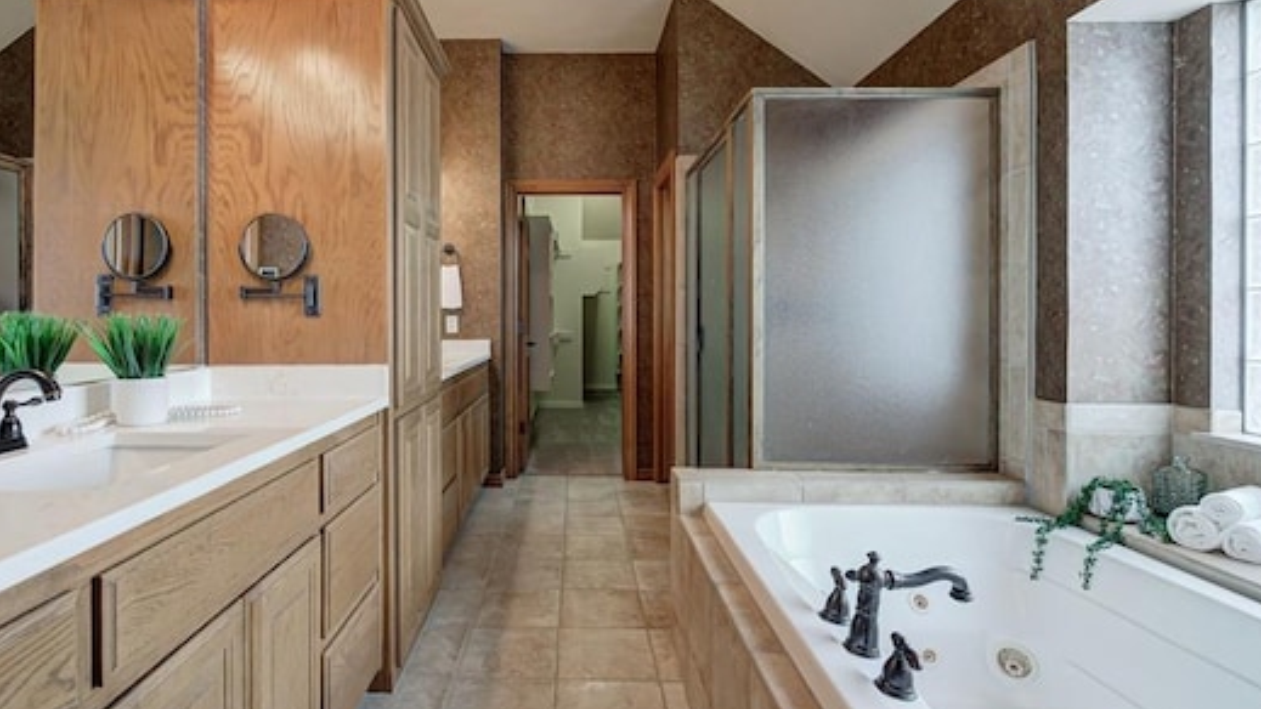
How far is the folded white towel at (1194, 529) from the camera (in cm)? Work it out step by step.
Endpoints: (1166, 530), (1222, 530)
Actual span ≈ 12.8 cm
Span in the image = 1222 − 1166 = 56 px
Focal length ≈ 590 px
Distance = focal length × actual span ÷ span in the image = 590 × 12.8 ÷ 56 = 134.9 cm
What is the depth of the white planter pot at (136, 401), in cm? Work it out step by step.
Endpoints: (111, 401), (169, 401)
Actual span ≈ 14.0 cm
Span in the image = 169 − 111 = 58 px
Distance = focal length × actual span ÷ span in the image = 590 × 14.0 ÷ 58 = 142.4 cm
